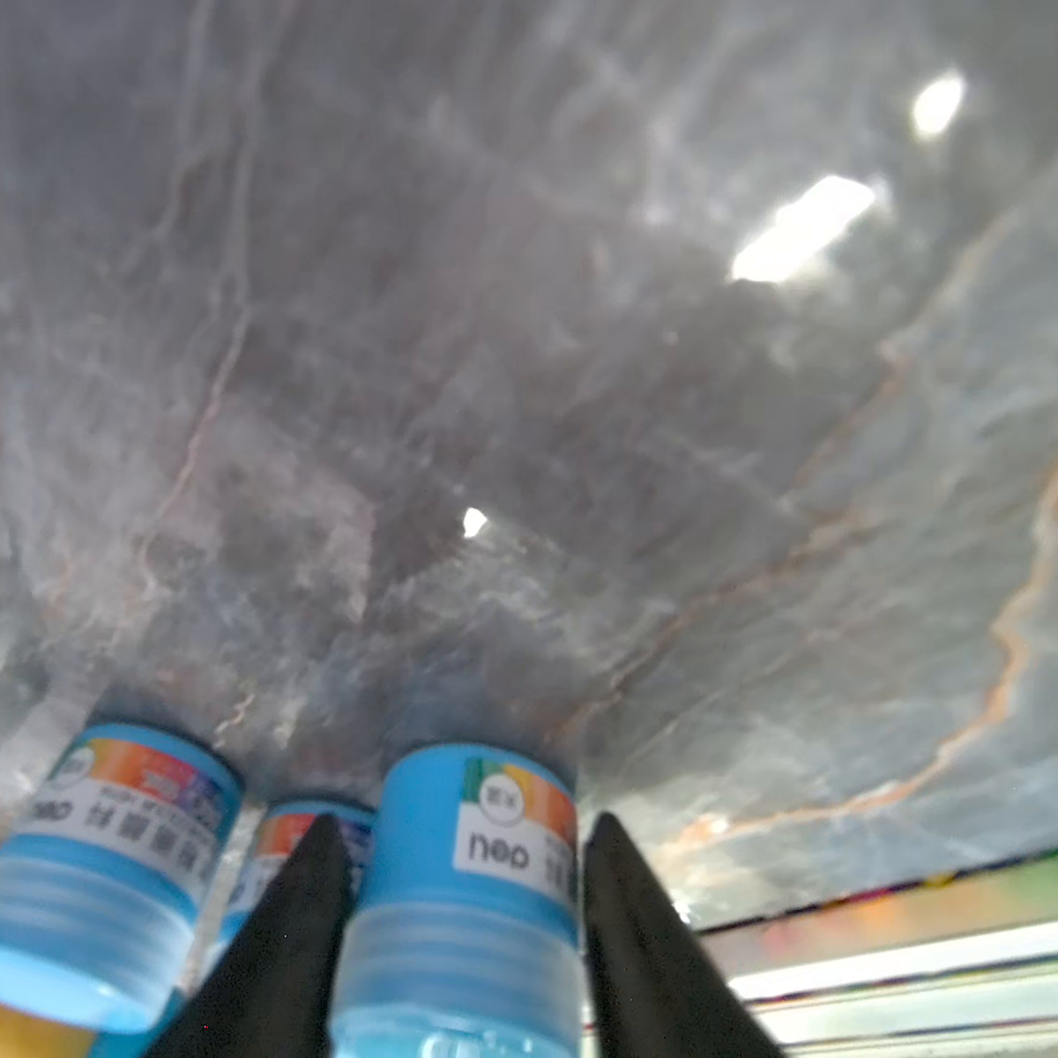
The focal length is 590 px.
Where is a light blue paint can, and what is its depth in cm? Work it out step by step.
Location: (70, 931)
Endpoints: (8, 840), (198, 911)
Apparent size = sqrt((198 - 8)^2 + (911 - 840)^2) = 203 px
Physical size ≈ 3.0 cm
Depth = focal length * physical size / apparent size = 590 * 3.0 / 203 = 8.7 cm
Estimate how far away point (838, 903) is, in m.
0.134
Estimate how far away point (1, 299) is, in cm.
6.0
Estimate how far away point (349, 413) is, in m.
0.062
